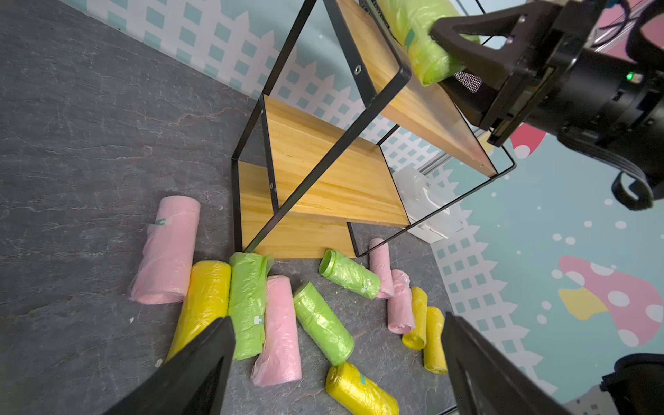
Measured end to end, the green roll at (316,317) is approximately 13.3 centimetres.
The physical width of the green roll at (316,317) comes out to 5.2 centimetres.
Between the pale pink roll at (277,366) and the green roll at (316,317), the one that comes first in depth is the pale pink roll.
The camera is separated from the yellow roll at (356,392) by 36.5 centimetres.
